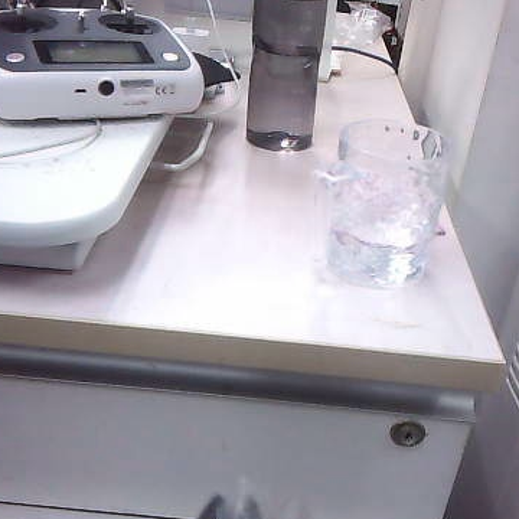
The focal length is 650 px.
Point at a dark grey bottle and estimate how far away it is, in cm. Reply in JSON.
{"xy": [293, 43], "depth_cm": 61.9}
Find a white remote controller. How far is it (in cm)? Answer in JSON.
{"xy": [85, 58], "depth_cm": 50.5}
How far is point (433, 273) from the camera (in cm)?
48.0
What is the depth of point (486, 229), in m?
0.687
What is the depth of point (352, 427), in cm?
44.3
